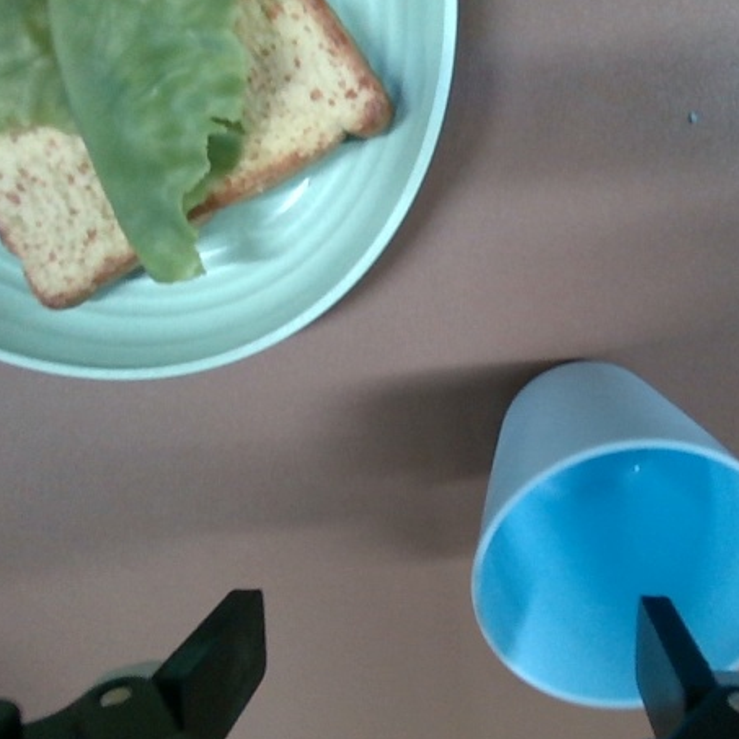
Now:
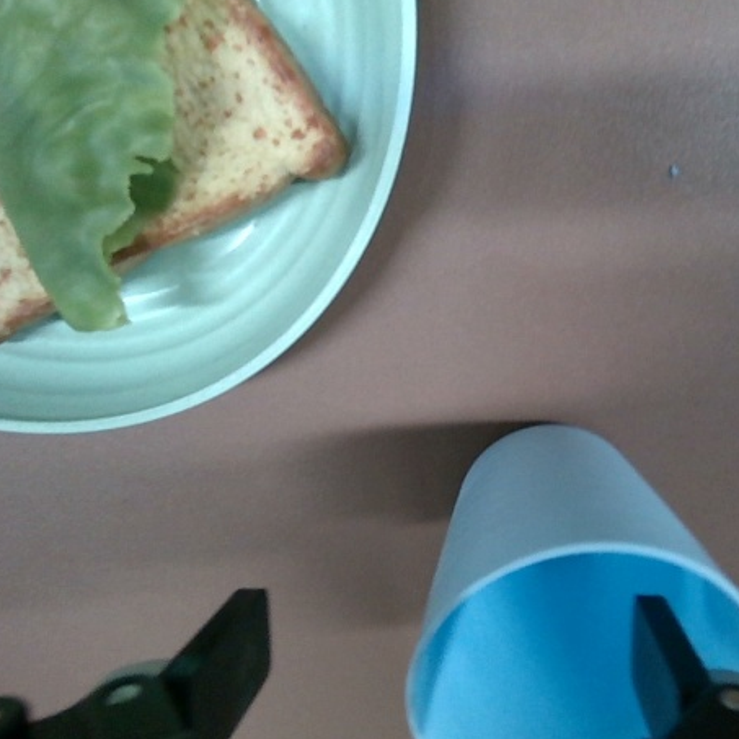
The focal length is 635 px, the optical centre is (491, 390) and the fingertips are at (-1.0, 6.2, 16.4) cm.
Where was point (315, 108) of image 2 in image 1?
[365, 70]
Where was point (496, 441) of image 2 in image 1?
[533, 378]
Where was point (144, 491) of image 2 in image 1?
[210, 439]
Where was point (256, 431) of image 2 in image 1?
[311, 378]
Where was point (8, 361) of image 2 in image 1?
[91, 317]
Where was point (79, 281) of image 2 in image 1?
[160, 235]
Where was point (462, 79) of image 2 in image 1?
[497, 40]
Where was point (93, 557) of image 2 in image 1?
[167, 500]
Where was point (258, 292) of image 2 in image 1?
[313, 246]
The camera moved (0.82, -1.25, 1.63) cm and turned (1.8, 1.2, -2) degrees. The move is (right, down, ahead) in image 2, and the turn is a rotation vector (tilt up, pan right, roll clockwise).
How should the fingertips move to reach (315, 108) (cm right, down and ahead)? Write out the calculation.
Same point in image 1: (365, 70)
Lens distortion: small
With the camera's turn undone = (365, 70) rotated by (-1.8, -1.2, 2) degrees = (364, 89)
Parallax in x = 364 − 315 = 49 px
Pixels from centre = 364 − 491 = -127 px
Depth = (focal length × move right − pixels from centre × move ahead) / parallax = (635 × 0.82 − (-127) × 1.63) / 49 = (520.7 − (-207.01)) / 49 = 727.71 / 49 = 14.9 cm
Right of the camera = (x − centre x) × depth / focal length = (315 − 491) × 14.9 / 635 = -4.1 cm
Down from the camera = (y − centre y) × depth / focal length = (108 − 390) × 14.9 / 635 = -6.6 cm
From the fingertips = (right, down, depth) − fingertips = (-4.1, -6.6, 14.9) − (-1.0, 6.2, 16.4) = (-3.1, -12.8, -1.5) cm
Would the fingertips close on that exact spot? no
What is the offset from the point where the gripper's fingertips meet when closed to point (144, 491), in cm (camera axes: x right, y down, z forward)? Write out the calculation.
Same point in image 1: (210, 439)
Lens distortion: small
With the camera's turn undone = (210, 439) rotated by (-1.8, -1.2, 2) degrees = (191, 449)
Parallax in x = 191 − 144 = 47 px
Pixels from centre = 191 − 491 = -300 px
Depth = (focal length × move right − pixels from centre × move ahead) / parallax = (635 × 0.82 − (-300) × 1.63) / 47 = (520.7 − (-489)) / 47 = 1009.7 / 47 = 21.5 cm
Right of the camera ≈ -11.9 cm
Down from the camera ≈ 3.5 cm
From the fingertips = (right, down, depth) − fingertips = (-11.9, 3.5, 21.5) − (-1.0, 6.2, 16.4) = (-10.9, -2.7, 5.1) cm
Would the fingertips close on that exact spot? no
